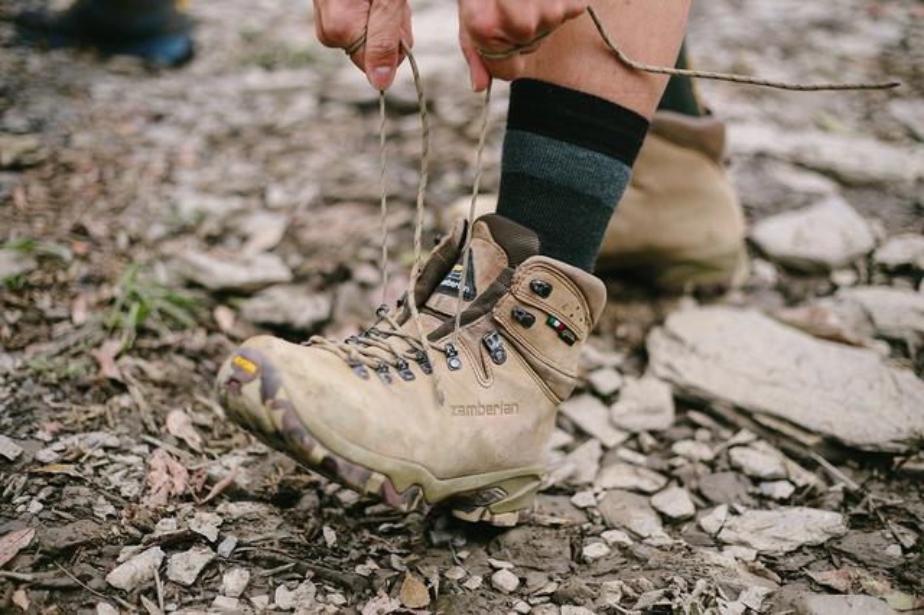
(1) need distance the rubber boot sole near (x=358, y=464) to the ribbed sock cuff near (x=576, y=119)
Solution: I get 33.8 centimeters.
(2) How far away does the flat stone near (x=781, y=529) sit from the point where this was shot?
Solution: Depth: 92.6 centimeters.
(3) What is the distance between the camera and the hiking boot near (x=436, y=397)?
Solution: Estimated at 84.0 centimeters.
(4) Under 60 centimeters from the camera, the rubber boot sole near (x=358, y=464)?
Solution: no
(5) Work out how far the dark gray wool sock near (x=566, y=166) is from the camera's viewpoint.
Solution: Roughly 88.9 centimeters from the viewpoint.
